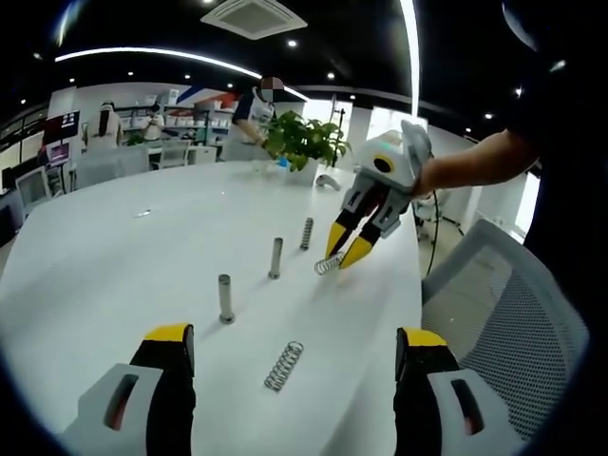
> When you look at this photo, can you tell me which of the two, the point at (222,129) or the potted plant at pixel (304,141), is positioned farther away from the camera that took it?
point at (222,129)
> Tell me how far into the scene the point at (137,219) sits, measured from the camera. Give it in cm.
33.7
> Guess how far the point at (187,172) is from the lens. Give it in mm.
840
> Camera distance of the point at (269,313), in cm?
20.9
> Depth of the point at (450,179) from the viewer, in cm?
24.7
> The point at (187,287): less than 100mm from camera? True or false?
false
